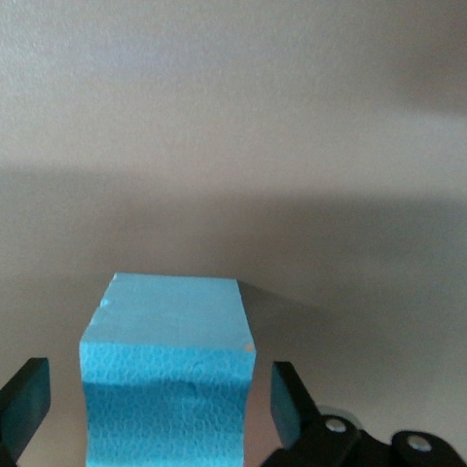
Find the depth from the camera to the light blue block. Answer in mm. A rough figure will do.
Looks like 123 millimetres.
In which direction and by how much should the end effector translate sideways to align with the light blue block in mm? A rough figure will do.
Probably 5 millimetres to the right.
